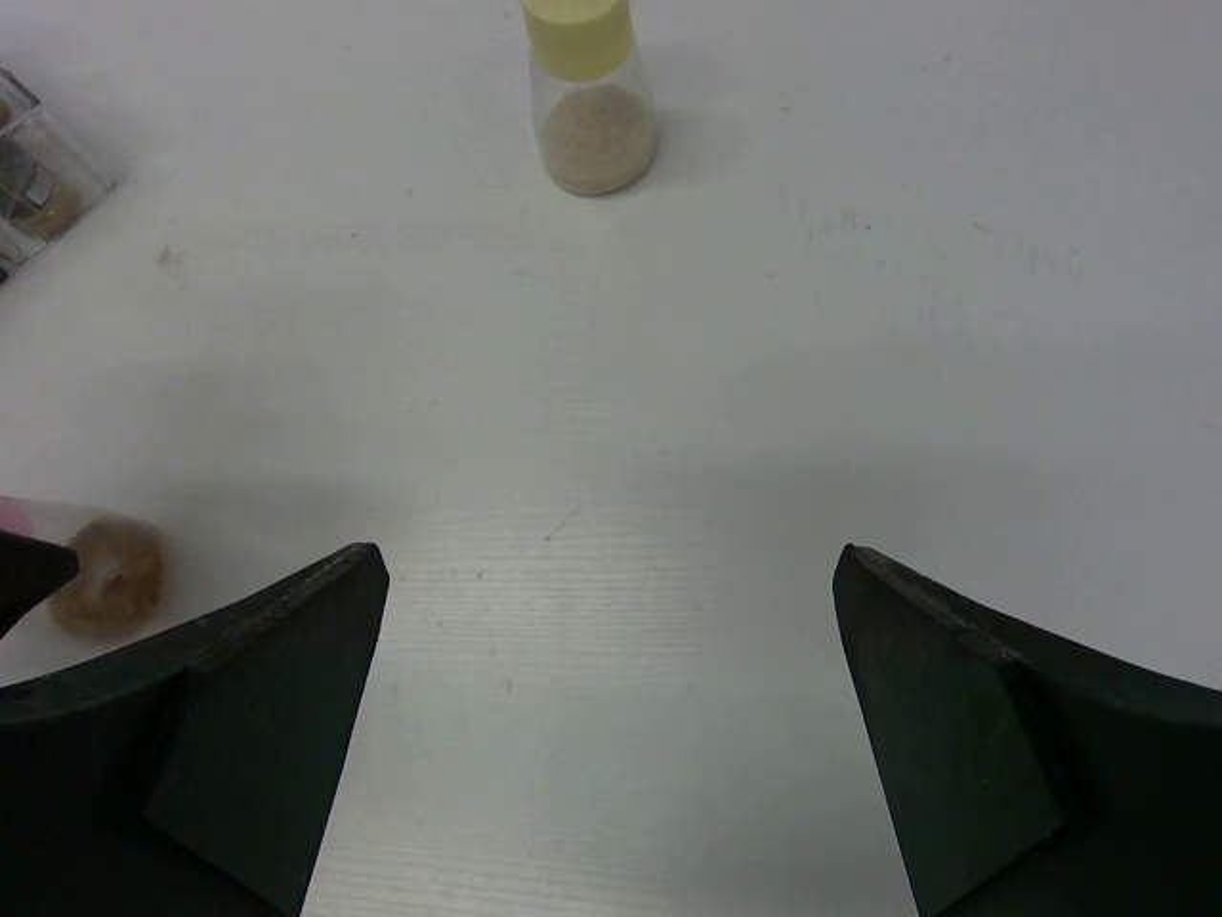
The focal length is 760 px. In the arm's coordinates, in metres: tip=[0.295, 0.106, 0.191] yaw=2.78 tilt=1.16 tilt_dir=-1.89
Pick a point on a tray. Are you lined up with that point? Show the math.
Tray: at (33, 184)
Going straight down, the gripper lands at: (652, 633)
Gap right in the image ≈ -0.325 m
Gap up in the image ≈ 0.235 m
Image right, in the arm's axes = (cos(yaw), sin(yaw)) = (cos(2.78), sin(2.78)) = (-0.935, 0.354)
Image up, in the arm's axes = (-sin(yaw), cos(yaw)) = (-0.354, -0.935)
Move = gap right · image right + gap up · image up = -0.325 · (-0.935, 0.354) + 0.235 · (-0.354, -0.935) = (0.221, -0.335) m
Target = tip + move = (0.295, 0.106) + (0.221, -0.335) = (0.516, -0.229) m
Length of the move = √(0.221² + (-0.335)²) = 0.401 m
Lined up (within 0.02 m)? 0.401 ≥ 0.02, so no
